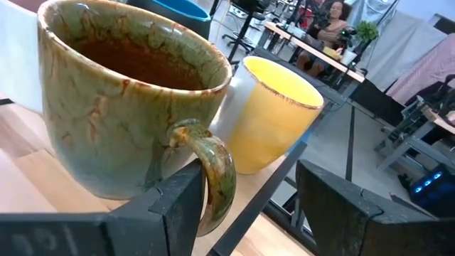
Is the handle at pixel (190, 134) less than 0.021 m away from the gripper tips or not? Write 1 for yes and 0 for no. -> 0
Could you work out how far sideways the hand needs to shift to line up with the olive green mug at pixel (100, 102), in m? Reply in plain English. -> For the fingers to line up with the olive green mug, the hand should shift 0.064 m to the left.
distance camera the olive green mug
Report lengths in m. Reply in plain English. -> Measured from the camera, the olive green mug is 0.094 m away.
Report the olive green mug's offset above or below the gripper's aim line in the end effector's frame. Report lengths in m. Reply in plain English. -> According to the wrist camera, the olive green mug sits relative to the claw's center line at 0.033 m up.
